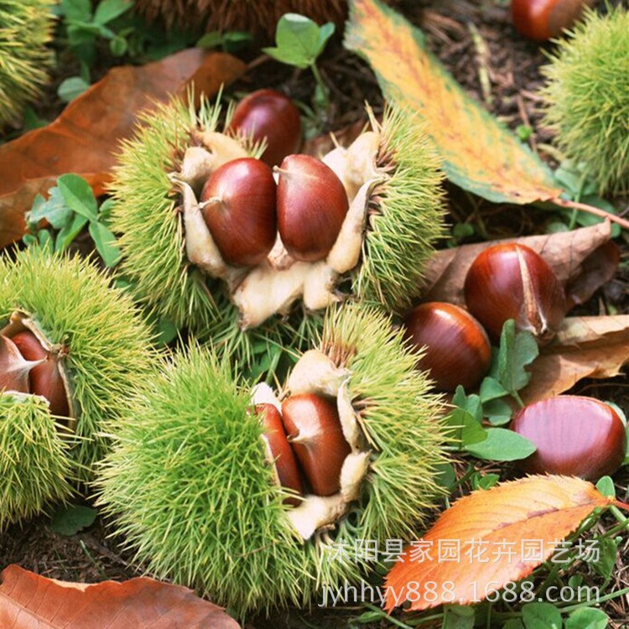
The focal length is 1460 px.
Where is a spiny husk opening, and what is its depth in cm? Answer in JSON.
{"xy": [234, 486], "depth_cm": 37.3}
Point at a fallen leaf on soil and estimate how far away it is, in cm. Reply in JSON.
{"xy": [492, 539], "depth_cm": 38.5}
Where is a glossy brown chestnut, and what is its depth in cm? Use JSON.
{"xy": [241, 210], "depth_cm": 42.1}
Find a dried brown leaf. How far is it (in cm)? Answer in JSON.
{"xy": [553, 250], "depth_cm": 47.2}
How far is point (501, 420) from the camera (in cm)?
44.3
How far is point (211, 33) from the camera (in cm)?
51.3
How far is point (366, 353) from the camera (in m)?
0.394
